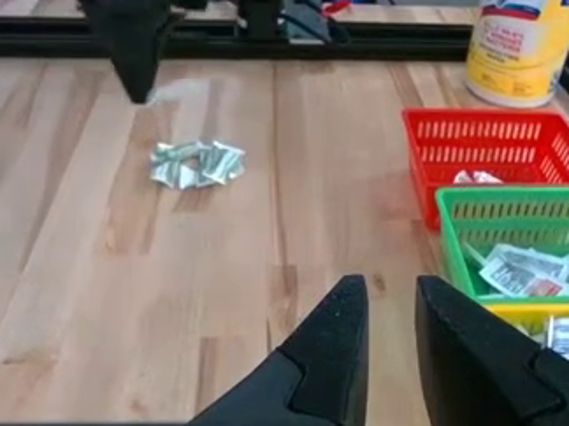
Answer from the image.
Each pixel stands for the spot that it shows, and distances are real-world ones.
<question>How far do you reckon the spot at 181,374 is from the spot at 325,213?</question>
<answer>approx. 18.5 cm</answer>
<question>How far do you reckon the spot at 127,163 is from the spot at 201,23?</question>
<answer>approx. 27.1 cm</answer>
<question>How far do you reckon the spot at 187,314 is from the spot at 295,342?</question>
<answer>approx. 33.9 cm</answer>
